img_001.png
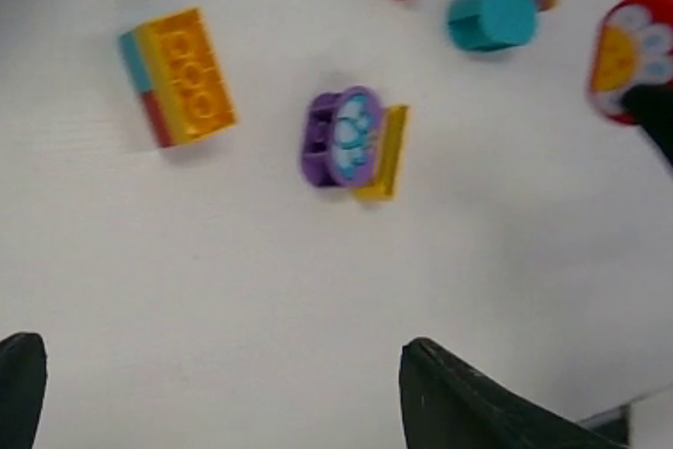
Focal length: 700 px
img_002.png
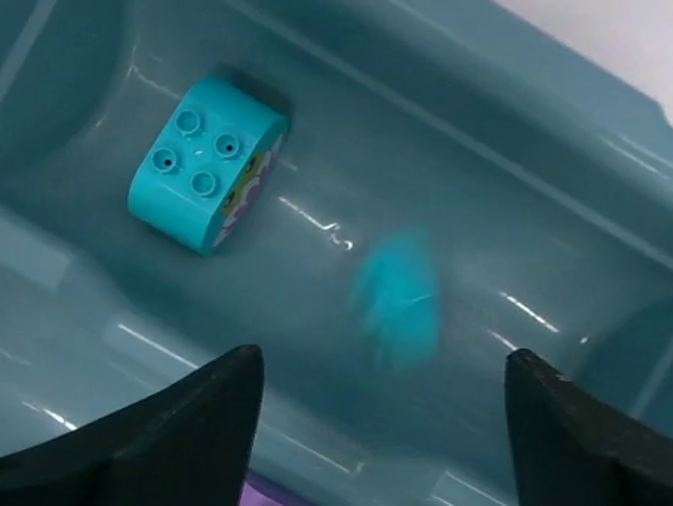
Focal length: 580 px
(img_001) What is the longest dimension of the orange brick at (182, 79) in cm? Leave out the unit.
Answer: 6.3
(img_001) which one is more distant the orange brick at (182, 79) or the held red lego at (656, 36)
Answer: orange brick
